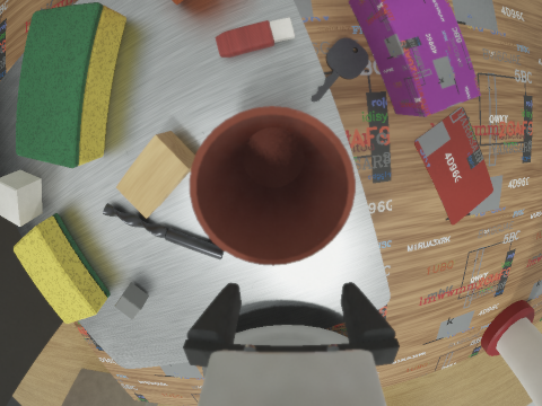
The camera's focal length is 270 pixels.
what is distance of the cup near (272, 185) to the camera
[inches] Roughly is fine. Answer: Approx. 7 inches.
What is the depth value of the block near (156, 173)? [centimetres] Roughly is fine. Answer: Approx. 16 centimetres.
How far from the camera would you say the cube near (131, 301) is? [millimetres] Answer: Approx. 201 millimetres.
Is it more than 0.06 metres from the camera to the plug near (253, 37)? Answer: Yes.
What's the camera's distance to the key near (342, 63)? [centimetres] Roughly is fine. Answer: Approx. 15 centimetres.
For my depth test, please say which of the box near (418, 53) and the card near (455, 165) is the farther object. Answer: The card.
